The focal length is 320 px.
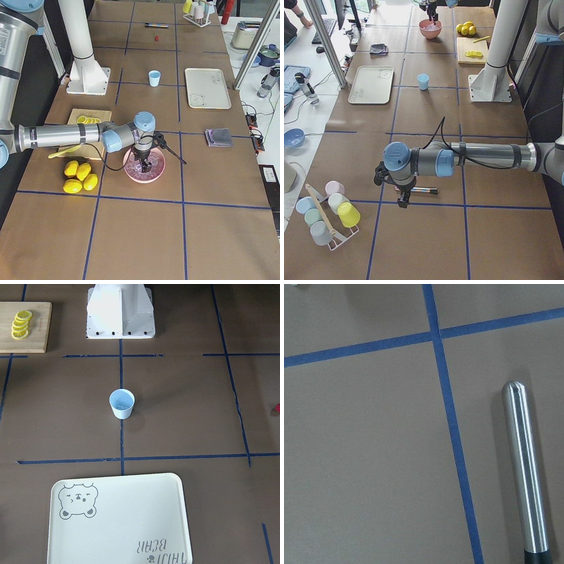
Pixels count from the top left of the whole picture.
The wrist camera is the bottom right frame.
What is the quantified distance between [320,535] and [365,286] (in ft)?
0.85

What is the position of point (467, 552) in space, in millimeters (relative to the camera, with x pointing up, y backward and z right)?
(-137, -338, 47)

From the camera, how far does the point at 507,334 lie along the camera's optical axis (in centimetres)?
32.0

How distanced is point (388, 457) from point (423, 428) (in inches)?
1.85

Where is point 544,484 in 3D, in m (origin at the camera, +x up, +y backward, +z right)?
(-0.065, -0.331, 0.129)

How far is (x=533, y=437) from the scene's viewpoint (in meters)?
0.31

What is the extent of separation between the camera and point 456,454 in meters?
0.33

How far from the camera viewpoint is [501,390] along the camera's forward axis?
324 millimetres

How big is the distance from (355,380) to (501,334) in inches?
6.20

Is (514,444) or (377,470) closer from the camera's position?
(514,444)

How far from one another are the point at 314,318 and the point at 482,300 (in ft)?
0.56

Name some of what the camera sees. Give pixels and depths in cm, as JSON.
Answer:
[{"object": "muddler", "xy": [525, 472], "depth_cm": 31.3}]

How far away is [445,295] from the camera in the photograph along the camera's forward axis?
318 mm

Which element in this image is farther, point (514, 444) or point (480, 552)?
point (480, 552)

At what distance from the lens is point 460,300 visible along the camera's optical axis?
0.32 meters

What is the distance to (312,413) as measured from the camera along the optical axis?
1.082 ft

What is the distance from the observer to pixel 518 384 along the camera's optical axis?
30.7cm
